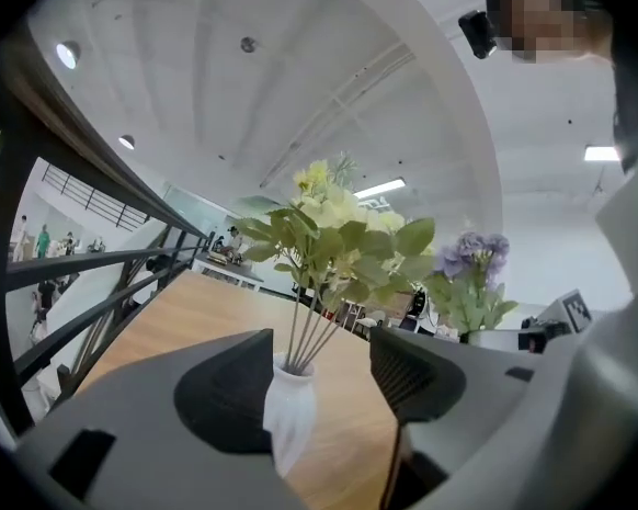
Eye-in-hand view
Find the distance between the surface at (364, 106) and the camera. Measure in m. Roughly is fine. Just the number.
1.8

Let me know the depth of the surface at (274, 177). Measure in m. Roughly is fine. Just the number.
4.5

I'd like the distance from the camera to the surface at (335, 342). Measure in m. Roughly is fine. Just the number.
0.6

Quick sanity check: the surface at (264, 111) more than 6 metres out from the camera?
no

Is it the case that the surface at (326, 127) lies farther from the camera than the surface at (378, 197)?
no

What's the z-distance of the surface at (185, 132) from the camera, in m? Roughly is fine. Just the number.
3.5

